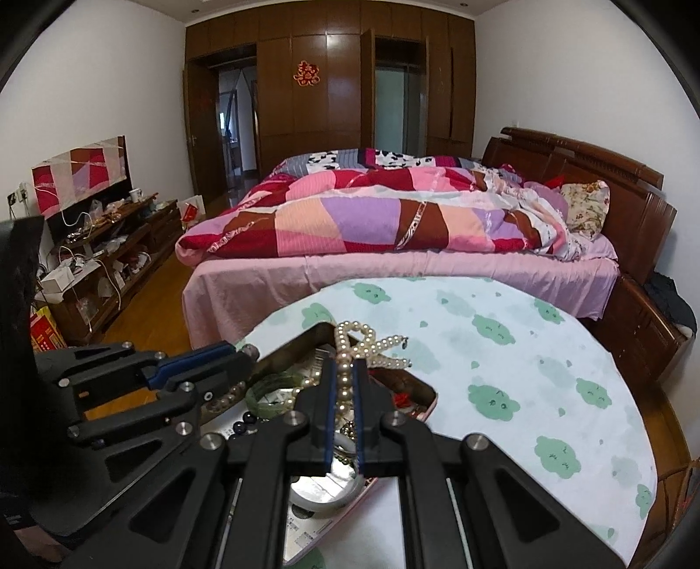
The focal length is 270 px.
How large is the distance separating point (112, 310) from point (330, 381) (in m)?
1.83

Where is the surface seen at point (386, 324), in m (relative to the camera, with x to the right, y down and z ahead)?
(0.058, 0.033, 0.350)

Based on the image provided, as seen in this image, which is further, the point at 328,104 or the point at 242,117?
the point at 242,117

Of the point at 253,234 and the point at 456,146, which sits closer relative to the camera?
the point at 253,234

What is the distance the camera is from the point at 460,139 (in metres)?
2.67

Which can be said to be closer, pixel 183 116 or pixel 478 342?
pixel 478 342

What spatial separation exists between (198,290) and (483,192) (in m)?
1.25

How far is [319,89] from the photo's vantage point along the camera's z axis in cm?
234.3

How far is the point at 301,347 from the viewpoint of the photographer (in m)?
0.28

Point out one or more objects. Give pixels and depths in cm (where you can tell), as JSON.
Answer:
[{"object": "bed", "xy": [394, 219], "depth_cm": 81.8}, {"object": "pearl necklace", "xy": [363, 346]}, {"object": "tabletop", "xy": [503, 350], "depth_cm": 30.0}]

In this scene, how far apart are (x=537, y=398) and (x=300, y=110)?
3.28 meters

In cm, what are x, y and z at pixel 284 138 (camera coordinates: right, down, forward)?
(-67.6, -188.9, 269.5)

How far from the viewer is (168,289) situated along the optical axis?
4.987 ft

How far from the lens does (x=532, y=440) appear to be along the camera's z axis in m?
0.20

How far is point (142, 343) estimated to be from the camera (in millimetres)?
1114

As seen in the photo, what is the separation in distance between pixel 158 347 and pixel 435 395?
134.7cm

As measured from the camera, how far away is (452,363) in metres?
0.29

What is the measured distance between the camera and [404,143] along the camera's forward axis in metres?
3.36
